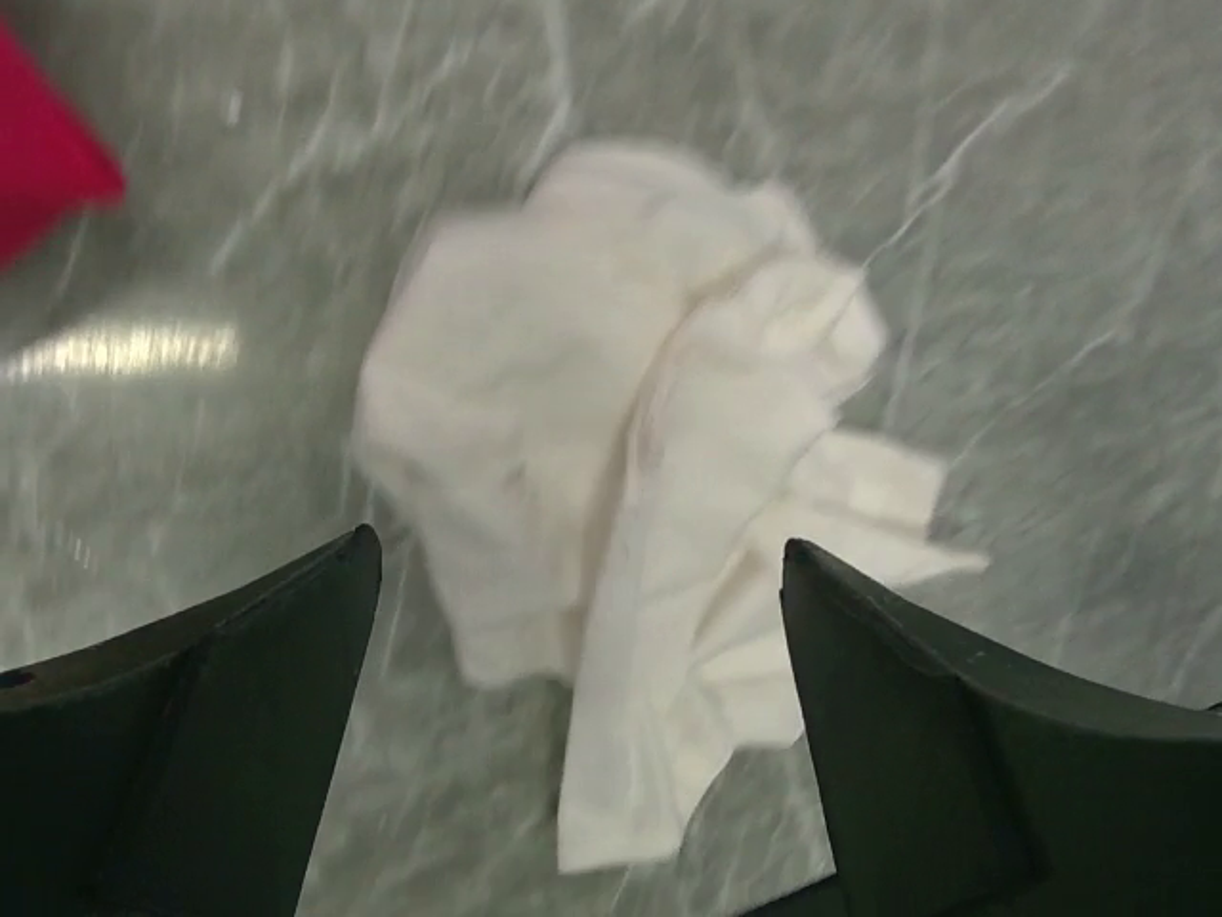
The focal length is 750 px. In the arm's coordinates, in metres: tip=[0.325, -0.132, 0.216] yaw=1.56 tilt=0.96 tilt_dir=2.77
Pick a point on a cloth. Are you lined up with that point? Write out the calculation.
Cloth: pixel (613, 363)
Going straight down, the gripper lands at: (409, 501)
Offset right in the image ≈ 0.077 m
Offset up in the image ≈ 0.057 m
Image right, in the arm's axes = (cos(yaw), sin(yaw)) = (cos(1.56), sin(1.56)) = (0.011, 1.000)
Image up, in the arm's axes = (-sin(yaw), cos(yaw)) = (-1.000, 0.011)
Move = offset right · image right + offset up · image up = 0.077 · (0.011, 1.000) + 0.057 · (-1.000, 0.011) = (-0.056, 0.078) m
Target = tip + move = (0.325, -0.132) + (-0.056, 0.078) = (0.269, -0.054) m
Distance to move = √((-0.056)² + 0.078²) = 0.096 m
Lined up (within 0.02 m)? 0.096 ≥ 0.02, so no
